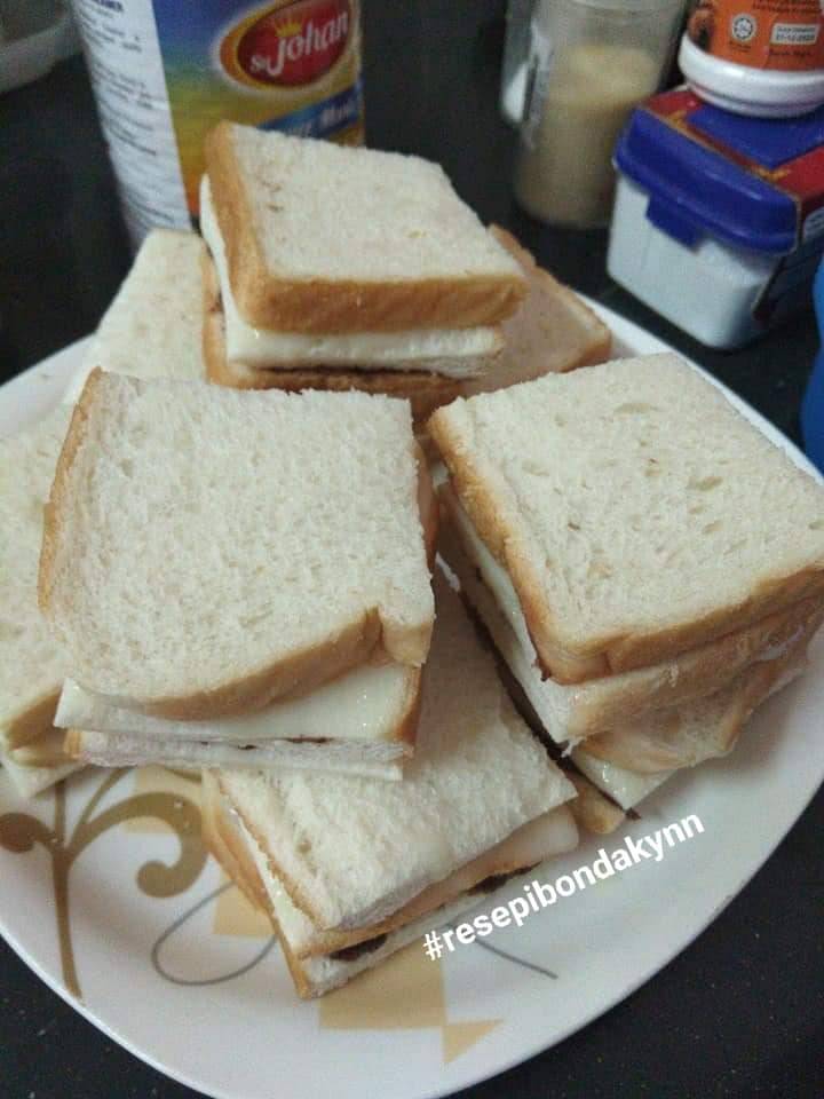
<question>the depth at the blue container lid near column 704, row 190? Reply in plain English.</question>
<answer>I'd estimate 454 mm.</answer>
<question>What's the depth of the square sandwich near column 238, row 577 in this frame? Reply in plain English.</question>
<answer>Looks like 341 mm.</answer>
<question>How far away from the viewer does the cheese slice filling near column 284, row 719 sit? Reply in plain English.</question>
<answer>335 mm or so.</answer>
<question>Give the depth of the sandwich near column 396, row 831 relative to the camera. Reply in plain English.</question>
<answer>The camera is 340 mm from the sandwich near column 396, row 831.</answer>
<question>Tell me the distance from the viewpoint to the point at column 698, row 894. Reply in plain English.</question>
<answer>About 339 mm.</answer>
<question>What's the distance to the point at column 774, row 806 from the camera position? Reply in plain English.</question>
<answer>Close to 354 mm.</answer>
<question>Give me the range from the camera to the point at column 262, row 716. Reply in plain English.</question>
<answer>335 mm or so.</answer>
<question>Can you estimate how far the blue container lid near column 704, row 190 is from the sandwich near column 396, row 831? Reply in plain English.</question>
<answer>roughly 245 mm</answer>
